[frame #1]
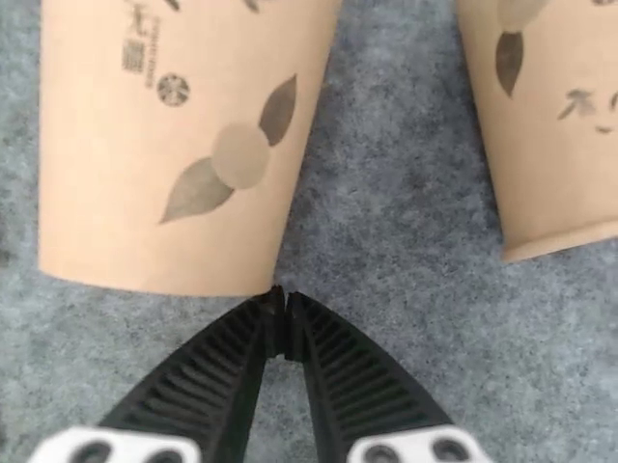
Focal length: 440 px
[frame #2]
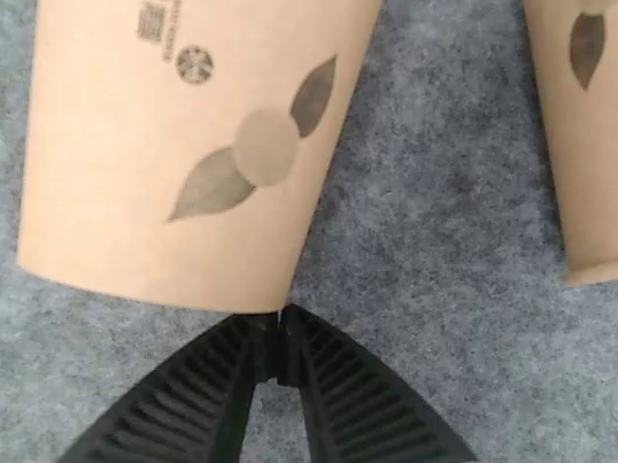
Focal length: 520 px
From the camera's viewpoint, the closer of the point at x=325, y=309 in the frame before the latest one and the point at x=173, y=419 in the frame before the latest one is the point at x=173, y=419 in the frame before the latest one.
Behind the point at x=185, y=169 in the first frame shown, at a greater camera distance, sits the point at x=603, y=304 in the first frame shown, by 0.056 m.
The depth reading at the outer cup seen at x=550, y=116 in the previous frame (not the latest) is 0.097 m.
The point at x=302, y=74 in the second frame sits 0.091 m from the camera.
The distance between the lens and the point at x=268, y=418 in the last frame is 0.134 m.
